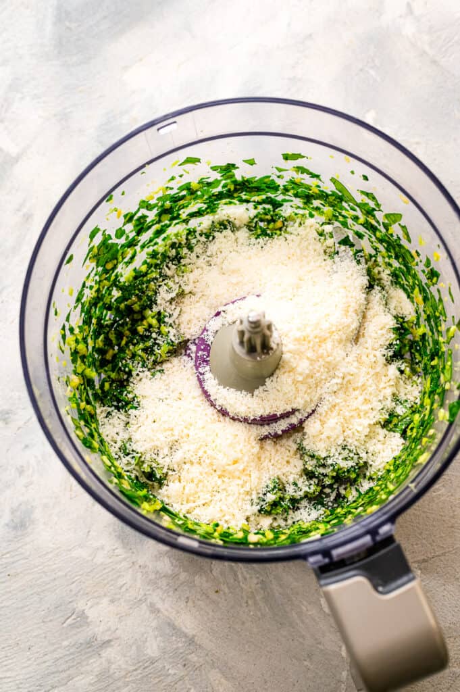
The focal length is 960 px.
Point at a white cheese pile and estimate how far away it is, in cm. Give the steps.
Position in the image: (300, 380)
Edges: (165, 501), (358, 266)
Size in pixels = sqrt((358 - 165)^2 + (501 - 266)^2) = 304 px
Real size: about 13.5 cm
Depth = focal length * real size / size in pixels = 960 * 13.5 / 304 = 42.6 cm
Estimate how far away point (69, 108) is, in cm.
48.0
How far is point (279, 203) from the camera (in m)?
0.453
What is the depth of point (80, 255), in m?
0.415
